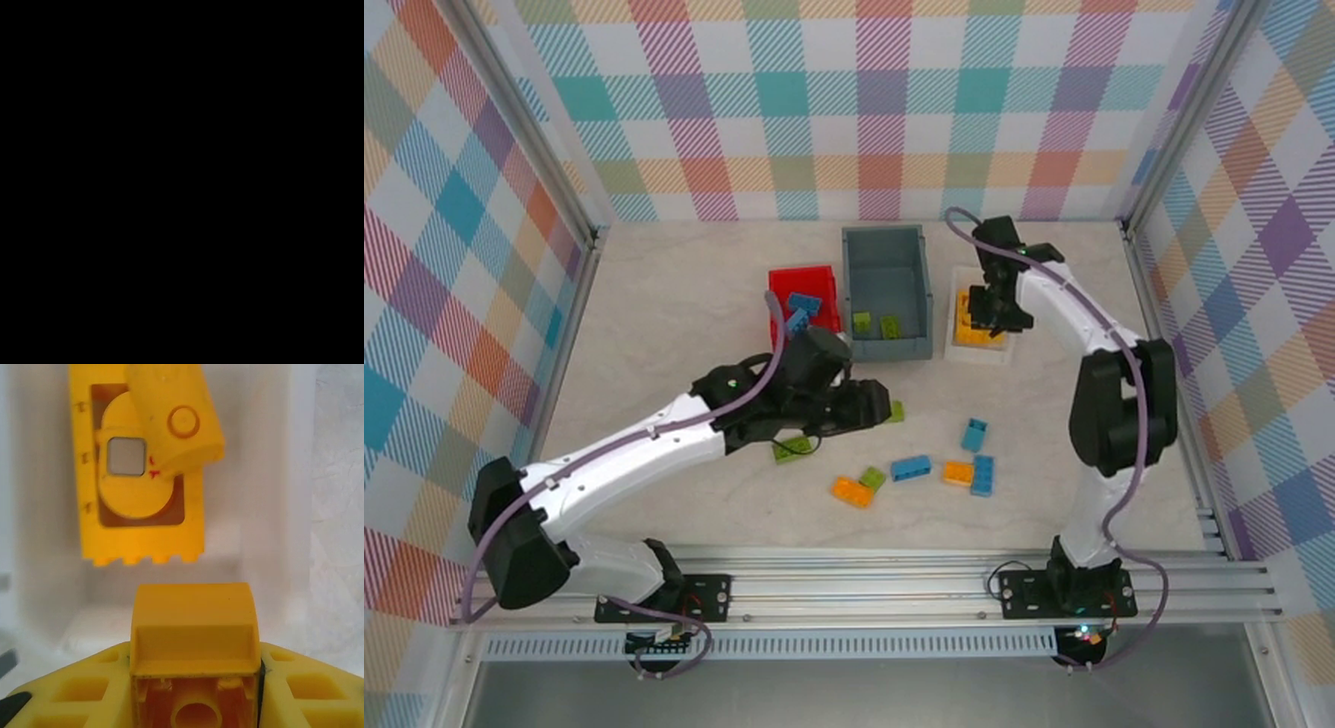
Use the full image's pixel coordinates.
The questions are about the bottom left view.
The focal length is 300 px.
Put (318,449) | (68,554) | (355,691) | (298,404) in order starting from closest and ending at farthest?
(355,691) < (298,404) < (68,554) < (318,449)

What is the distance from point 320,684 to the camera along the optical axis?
0.067 metres

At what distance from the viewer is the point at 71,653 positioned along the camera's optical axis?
14.9 cm

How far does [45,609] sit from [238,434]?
144 millimetres

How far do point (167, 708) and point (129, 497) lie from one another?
10.3 cm

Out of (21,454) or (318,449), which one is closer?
(21,454)

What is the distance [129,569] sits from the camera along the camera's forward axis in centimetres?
19.0

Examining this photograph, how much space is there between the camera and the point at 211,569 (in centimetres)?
19.0

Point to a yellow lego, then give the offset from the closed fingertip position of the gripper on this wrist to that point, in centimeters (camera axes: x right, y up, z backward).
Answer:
(195,626), offset (-0.1, 1.6, 2.0)

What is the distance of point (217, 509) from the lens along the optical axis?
186 millimetres

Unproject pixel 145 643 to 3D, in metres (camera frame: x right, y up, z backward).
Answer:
(-0.009, -0.024, -0.075)

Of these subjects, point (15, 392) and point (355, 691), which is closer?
point (355, 691)

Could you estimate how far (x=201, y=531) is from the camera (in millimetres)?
154

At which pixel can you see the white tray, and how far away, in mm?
[274,493], 123 mm

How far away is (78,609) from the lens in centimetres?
17.3

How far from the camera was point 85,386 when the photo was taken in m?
0.145

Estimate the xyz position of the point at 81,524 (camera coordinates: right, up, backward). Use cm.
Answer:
(-5.1, 1.1, -15.3)

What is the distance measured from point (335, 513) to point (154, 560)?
0.120 m
